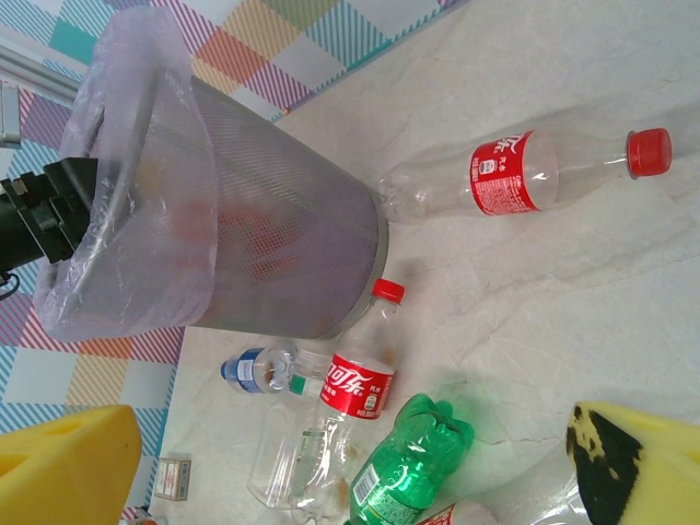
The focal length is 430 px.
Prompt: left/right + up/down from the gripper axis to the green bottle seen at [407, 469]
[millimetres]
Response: right by 46 and down by 214

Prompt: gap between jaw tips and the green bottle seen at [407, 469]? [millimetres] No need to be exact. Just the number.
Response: 269

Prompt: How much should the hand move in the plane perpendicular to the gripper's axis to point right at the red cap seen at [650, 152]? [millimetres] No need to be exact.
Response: right by 191 and up by 17

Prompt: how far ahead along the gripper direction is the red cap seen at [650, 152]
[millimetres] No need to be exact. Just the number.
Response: 207

